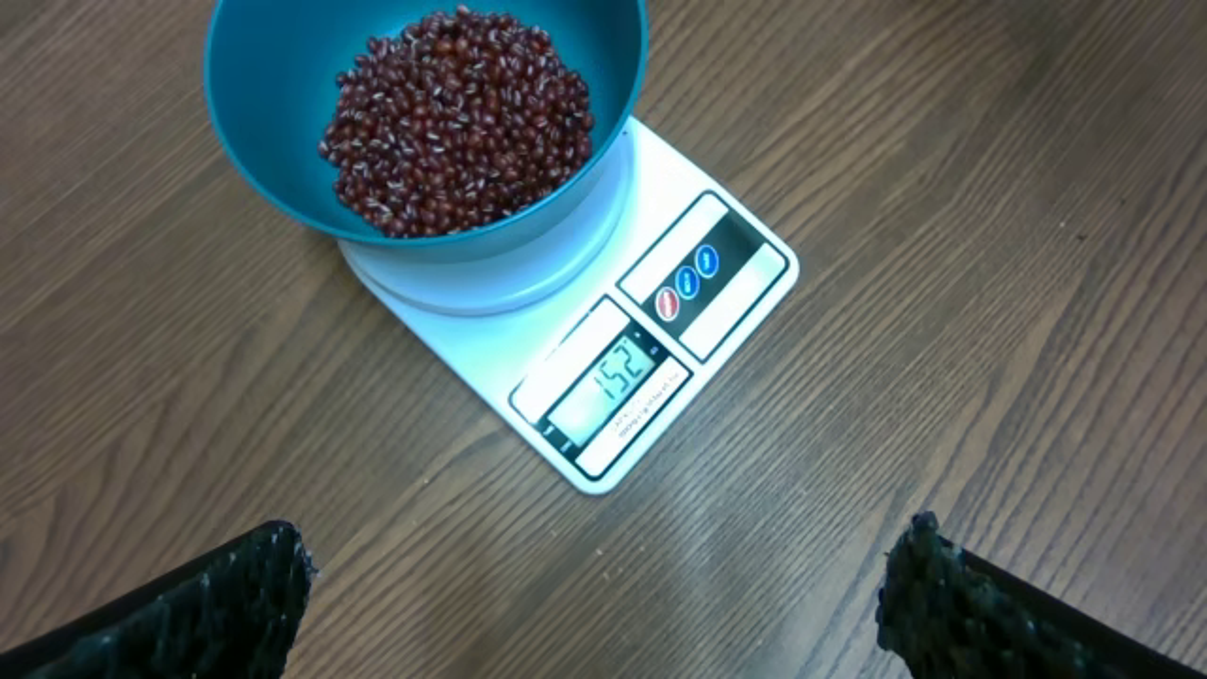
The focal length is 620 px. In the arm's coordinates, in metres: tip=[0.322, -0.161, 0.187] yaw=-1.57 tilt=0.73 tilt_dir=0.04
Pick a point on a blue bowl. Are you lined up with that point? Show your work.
Blue bowl: pixel (283, 46)
Where the gripper would land if lowered straight down: (617, 527)
Offset right in the picture ≈ -0.142 m
Offset up in the picture ≈ 0.196 m
Picture right, in the arm's axes = (cos(yaw), sin(yaw)) = (cos(-1.57), sin(-1.57)) = (0.001, -1.000)
Picture up, in the arm's axes = (-sin(yaw), cos(yaw)) = (1.000, 0.001)
Move = offset right × picture right + offset up × picture up = -0.142 × (0.001, -1.000) + 0.196 × (1.000, 0.001) = (0.196, 0.142) m
Target = tip + move = (0.322, -0.161) + (0.196, 0.142) = (0.518, -0.019) m
Length of the move = √(0.196² + 0.142²) = 0.242 m
Lined up (within 0.02 m)? 0.242 ≥ 0.02, so no
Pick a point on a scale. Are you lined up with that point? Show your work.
Scale: pixel (589, 327)
Where the gripper would land if lowered straight down: (617, 527)
Offset right in the picture ≈ -0.013 m
Offset up in the picture ≈ 0.089 m
Picture right, in the arm's axes = (cos(yaw), sin(yaw)) = (cos(-1.57), sin(-1.57)) = (0.001, -1.000)
Picture up, in the arm's axes = (-sin(yaw), cos(yaw)) = (1.000, 0.001)
Move = offset right × picture right + offset up × picture up = -0.013 × (0.001, -1.000) + 0.089 × (1.000, 0.001) = (0.089, 0.013) m
Target = tip + move = (0.322, -0.161) + (0.089, 0.013) = (0.411, -0.148) m
Length of the move = √(0.089² + 0.013²) = 0.090 m
Lined up (within 0.02 m)? 0.090 ≥ 0.02, so no
